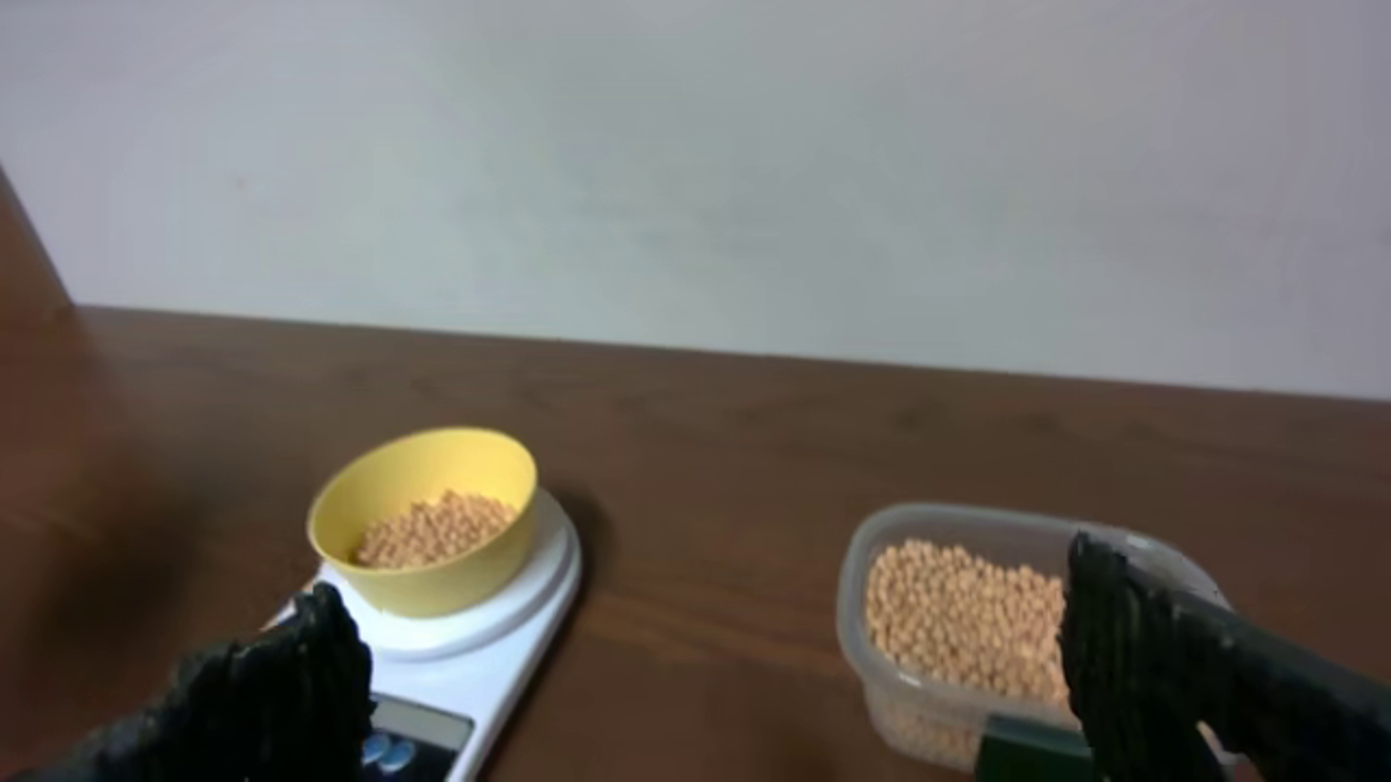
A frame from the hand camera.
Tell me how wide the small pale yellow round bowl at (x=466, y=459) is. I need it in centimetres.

11.7cm.

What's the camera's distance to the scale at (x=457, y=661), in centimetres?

35.1cm.

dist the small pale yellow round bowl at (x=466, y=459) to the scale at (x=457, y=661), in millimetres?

119mm.

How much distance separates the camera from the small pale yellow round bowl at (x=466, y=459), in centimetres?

42.2cm.

